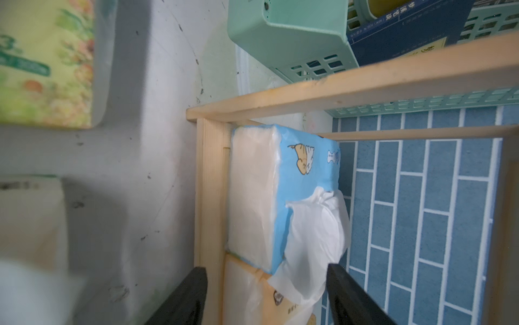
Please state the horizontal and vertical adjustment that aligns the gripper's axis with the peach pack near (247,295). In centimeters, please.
left 1.2 centimeters and down 5.5 centimeters

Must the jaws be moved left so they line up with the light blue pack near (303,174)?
no

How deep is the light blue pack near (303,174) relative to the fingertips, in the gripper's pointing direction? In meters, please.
0.072 meters

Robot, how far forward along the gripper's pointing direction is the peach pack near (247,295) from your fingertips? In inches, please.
0.8 inches

